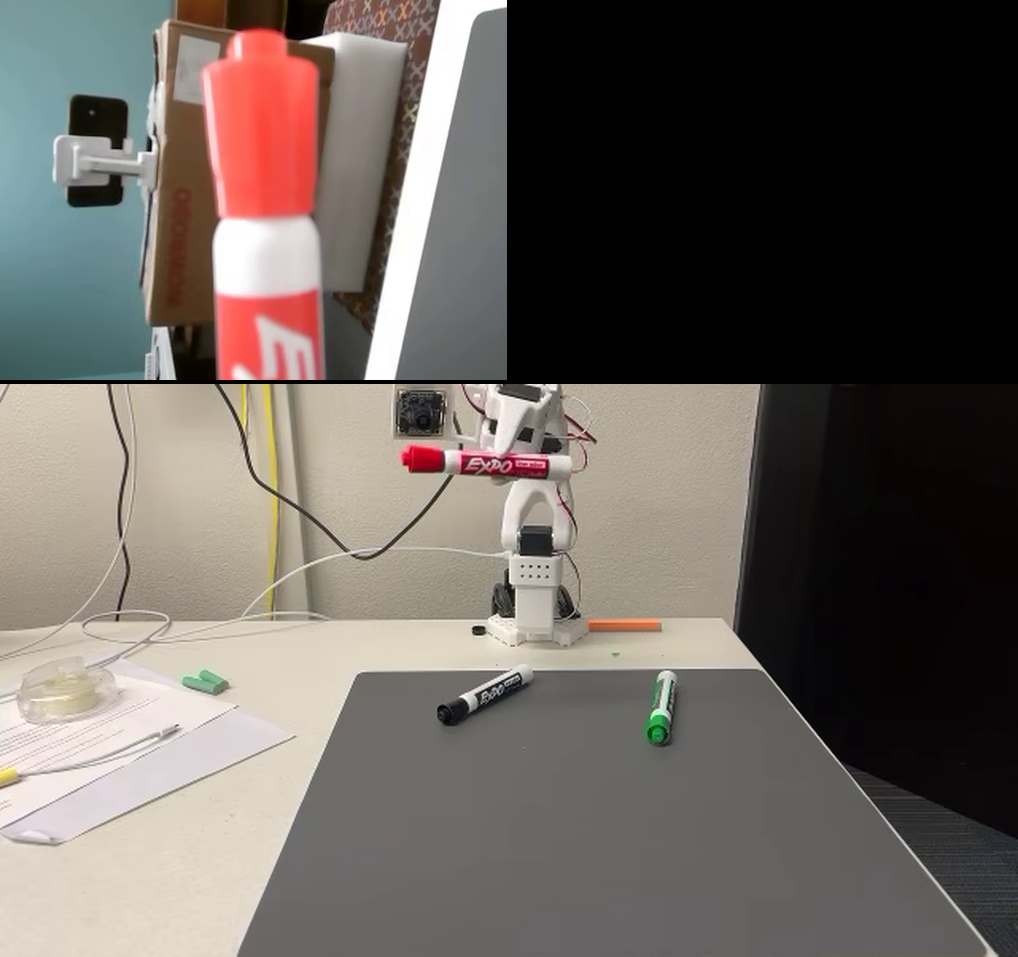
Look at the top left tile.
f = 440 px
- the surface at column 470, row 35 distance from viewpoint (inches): 14
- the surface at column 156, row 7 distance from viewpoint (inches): 93
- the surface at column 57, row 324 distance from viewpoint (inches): 103
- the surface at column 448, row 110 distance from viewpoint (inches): 15
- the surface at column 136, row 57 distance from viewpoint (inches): 95
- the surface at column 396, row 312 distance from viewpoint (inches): 17
